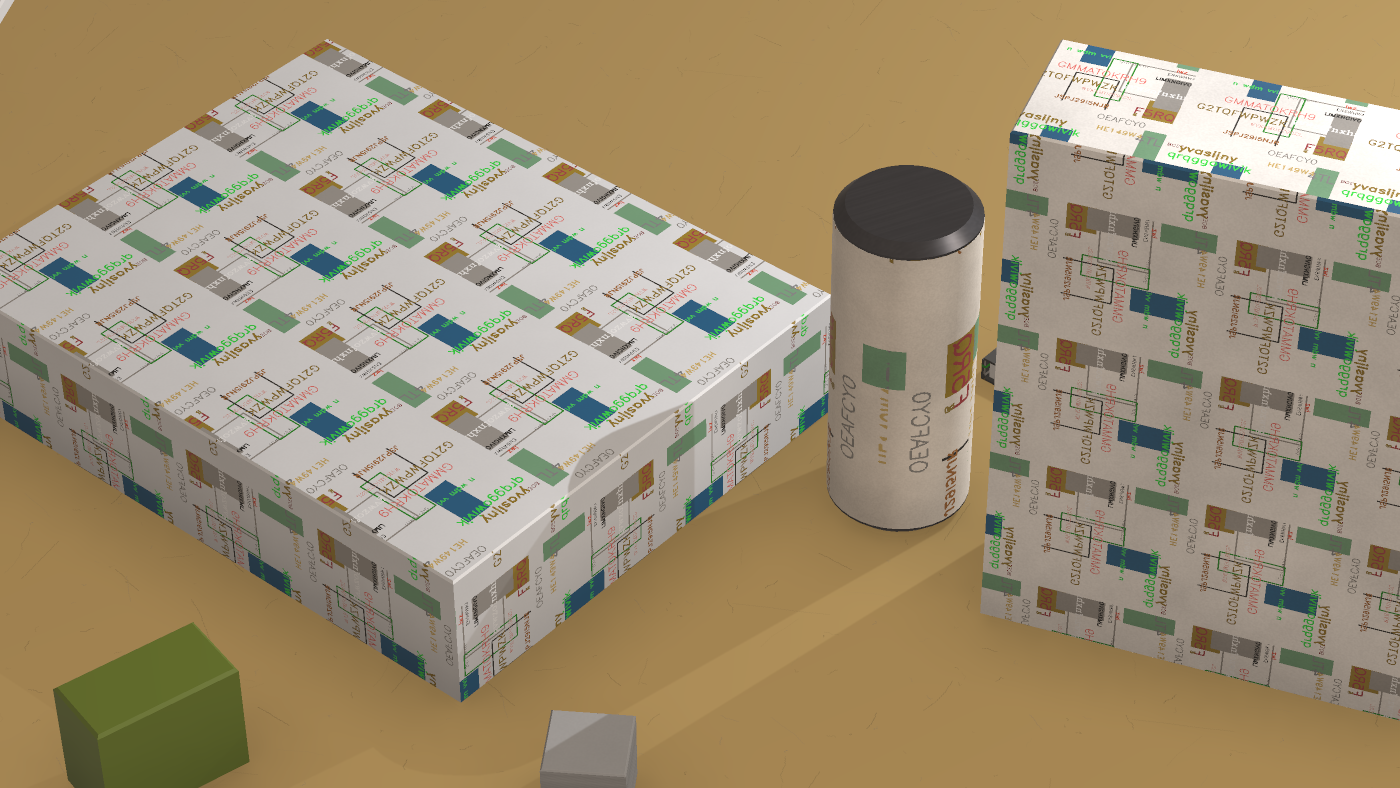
[request] Along the viewing direction, how far away is the can seen at (903,346)? A rough figure will do.
[reply] Approx. 1.3m.
[request] What's the distance between the box seen at (401,359) and the cube seen at (589,751)? A rough figure will do.
[reply] Approx. 0.2m.
[request] What's the depth to the box seen at (401,359)? A rough figure will do.
[reply] Approx. 1.3m.
[request] Depth of the block seen at (154,717) from the viewer? A rough figure will do.
[reply] Approx. 1.2m.
[request] So how far away from us is the cube seen at (589,751) in this picture? A rough figure will do.
[reply] Approx. 1.2m.
[request] Work out how far the surface at (1350,125) is from the camera's viewpoint. A rough figure will do.
[reply] Approx. 1.2m.
[request] Checking: how far is the surface at (248,549) from my camera right now? A rough figure will do.
[reply] Approx. 1.3m.
